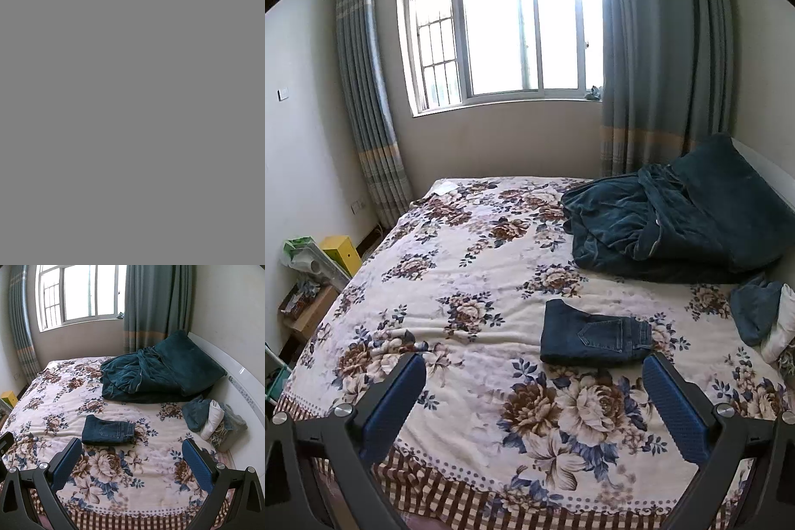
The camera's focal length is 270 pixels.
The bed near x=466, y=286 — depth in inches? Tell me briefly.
Close to 35.0 inches.
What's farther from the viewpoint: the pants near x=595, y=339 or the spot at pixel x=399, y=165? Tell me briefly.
The spot at pixel x=399, y=165, by depth.
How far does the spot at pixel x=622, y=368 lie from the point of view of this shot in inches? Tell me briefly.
Maybe 24.6 inches.
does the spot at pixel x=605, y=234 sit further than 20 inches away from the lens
Yes
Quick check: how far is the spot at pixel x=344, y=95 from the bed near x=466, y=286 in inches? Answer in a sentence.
They're about 74.4 inches apart.
